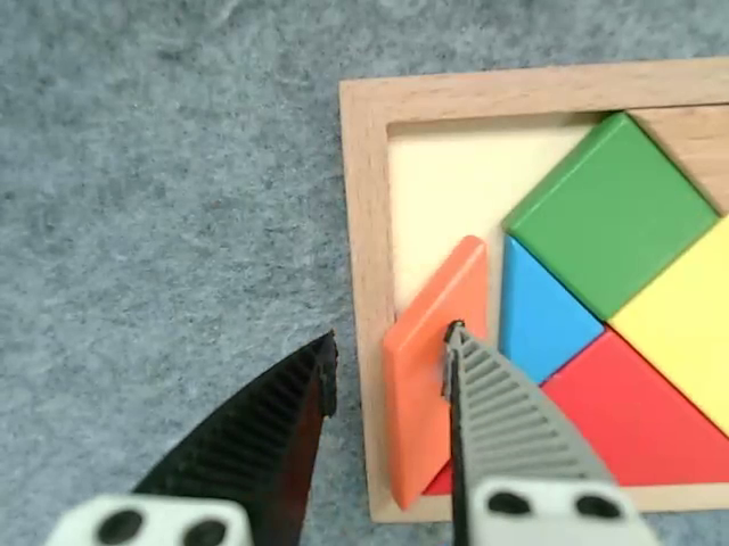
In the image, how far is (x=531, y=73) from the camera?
0.363 ft

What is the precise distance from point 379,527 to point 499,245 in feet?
0.313

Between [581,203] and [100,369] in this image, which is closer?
[581,203]

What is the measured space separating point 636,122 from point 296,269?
0.281 feet

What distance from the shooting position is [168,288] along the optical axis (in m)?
0.136

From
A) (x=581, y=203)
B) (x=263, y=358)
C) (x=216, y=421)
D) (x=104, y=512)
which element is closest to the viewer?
(x=104, y=512)

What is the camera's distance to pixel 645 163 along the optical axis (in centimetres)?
11.4

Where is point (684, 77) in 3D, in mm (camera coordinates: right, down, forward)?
(68, -42, 110)

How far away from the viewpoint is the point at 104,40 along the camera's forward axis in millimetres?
117

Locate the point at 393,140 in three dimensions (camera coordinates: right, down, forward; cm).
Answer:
(0.7, -3.1, 12.1)

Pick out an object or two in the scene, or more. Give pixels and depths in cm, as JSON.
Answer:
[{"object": "small blue triangle", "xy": [545, 320], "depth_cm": 12.6}, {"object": "red triangle", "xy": [638, 427], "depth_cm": 13.6}, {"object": "green square", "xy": [613, 212], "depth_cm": 11.7}, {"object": "orange parallelogram", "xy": [427, 375], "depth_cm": 13.0}, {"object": "yellow triangle", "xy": [682, 340], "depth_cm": 12.8}, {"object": "square wooden tray", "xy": [365, 228], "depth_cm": 12.2}]

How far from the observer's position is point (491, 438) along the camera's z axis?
90 mm

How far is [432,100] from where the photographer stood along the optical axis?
0.113 metres

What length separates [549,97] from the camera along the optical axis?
0.112 metres

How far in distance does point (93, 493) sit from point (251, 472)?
0.101 meters

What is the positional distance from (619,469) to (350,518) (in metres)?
0.079

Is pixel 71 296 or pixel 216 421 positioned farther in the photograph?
pixel 71 296

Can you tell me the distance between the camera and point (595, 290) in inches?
4.85
